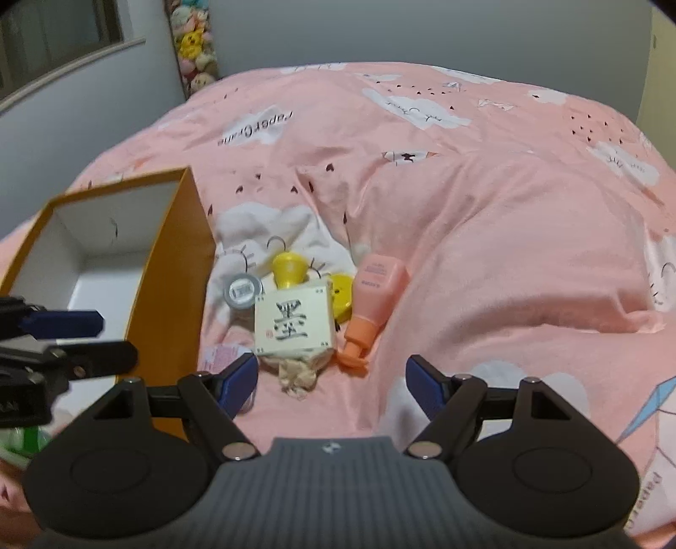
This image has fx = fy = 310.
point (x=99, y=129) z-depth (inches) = 45.5
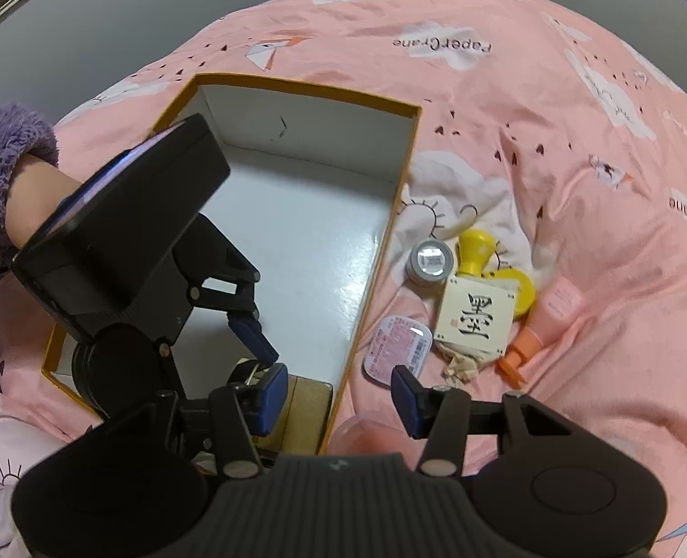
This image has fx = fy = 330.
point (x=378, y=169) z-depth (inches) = 13.0
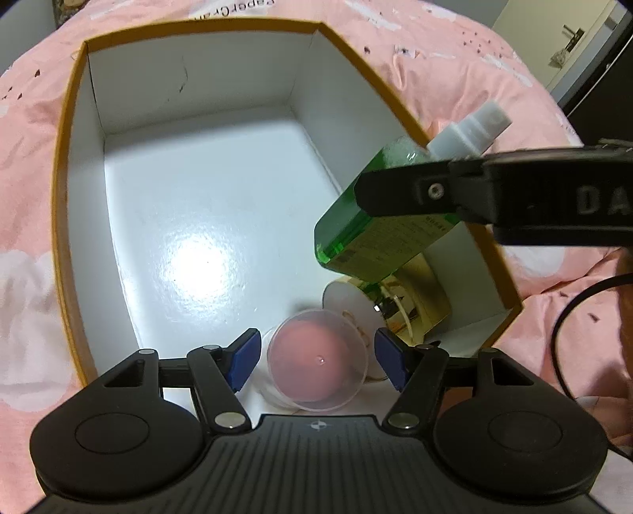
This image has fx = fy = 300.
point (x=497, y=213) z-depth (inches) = 2.6
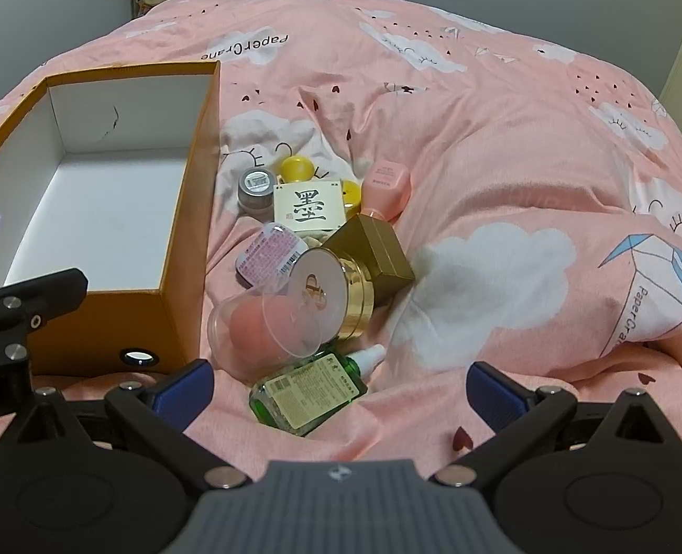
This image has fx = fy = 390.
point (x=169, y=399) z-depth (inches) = 4.0
